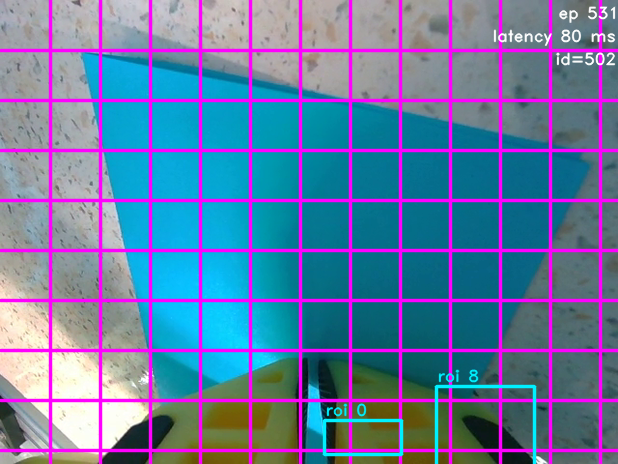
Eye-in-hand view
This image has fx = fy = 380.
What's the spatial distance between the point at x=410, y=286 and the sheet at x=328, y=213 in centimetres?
2.0cm
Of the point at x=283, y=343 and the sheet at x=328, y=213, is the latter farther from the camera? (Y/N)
N
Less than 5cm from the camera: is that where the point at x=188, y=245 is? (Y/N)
N
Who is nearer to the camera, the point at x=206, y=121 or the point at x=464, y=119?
the point at x=464, y=119
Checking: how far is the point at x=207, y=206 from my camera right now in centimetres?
8.6cm
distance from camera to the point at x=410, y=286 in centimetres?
6.8cm
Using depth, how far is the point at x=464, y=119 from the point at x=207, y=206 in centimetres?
5.6cm
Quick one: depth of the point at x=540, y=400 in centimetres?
6.6cm
